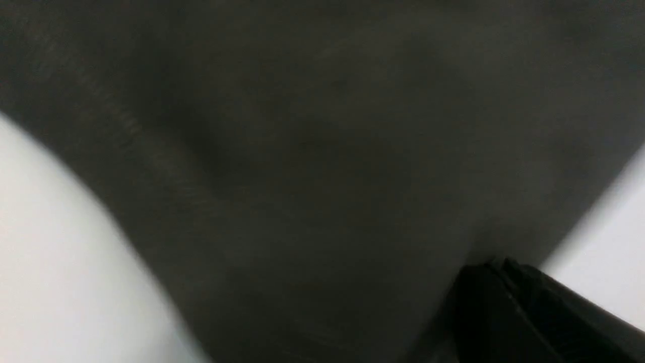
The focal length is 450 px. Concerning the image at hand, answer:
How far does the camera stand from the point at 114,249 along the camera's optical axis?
131 millimetres

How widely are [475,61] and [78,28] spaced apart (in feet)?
0.38

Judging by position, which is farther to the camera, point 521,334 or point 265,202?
point 265,202

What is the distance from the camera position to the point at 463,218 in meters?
0.14

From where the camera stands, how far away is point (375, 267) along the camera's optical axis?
0.442 ft

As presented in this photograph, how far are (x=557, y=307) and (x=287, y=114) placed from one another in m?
0.09

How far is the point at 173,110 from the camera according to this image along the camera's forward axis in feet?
0.43

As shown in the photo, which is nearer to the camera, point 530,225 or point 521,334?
point 521,334

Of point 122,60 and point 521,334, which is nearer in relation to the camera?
point 521,334

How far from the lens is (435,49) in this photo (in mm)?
137

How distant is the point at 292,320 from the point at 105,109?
0.08 m

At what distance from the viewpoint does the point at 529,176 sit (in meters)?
0.14

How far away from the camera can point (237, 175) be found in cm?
13.4

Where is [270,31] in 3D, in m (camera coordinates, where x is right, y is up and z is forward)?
(-0.016, 0.046, 0.133)

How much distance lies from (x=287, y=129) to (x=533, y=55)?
0.255 ft

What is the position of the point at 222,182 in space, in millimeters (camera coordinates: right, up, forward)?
(-30, 1, 134)

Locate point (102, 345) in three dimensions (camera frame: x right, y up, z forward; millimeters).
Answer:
(-63, -45, 130)

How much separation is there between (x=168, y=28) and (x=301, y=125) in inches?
1.84

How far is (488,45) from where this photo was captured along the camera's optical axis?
0.14 meters

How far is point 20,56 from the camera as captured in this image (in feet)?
0.41

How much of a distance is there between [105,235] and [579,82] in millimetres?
148
